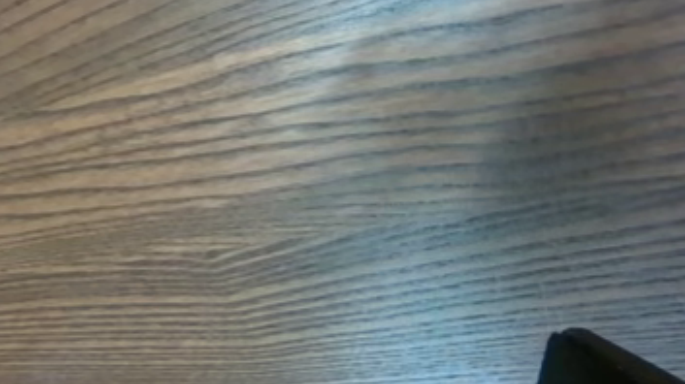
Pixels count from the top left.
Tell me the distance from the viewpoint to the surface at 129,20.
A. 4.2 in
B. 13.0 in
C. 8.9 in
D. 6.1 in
C.
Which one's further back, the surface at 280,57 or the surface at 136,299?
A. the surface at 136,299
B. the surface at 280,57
A.
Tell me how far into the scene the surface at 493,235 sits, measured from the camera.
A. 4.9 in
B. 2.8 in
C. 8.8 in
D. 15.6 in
C.
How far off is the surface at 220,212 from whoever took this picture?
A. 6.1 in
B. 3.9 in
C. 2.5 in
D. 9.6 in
D.
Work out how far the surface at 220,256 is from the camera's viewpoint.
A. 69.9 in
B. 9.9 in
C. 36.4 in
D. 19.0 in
B.
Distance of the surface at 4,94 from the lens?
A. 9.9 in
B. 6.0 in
A.
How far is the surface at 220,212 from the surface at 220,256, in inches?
0.8 in
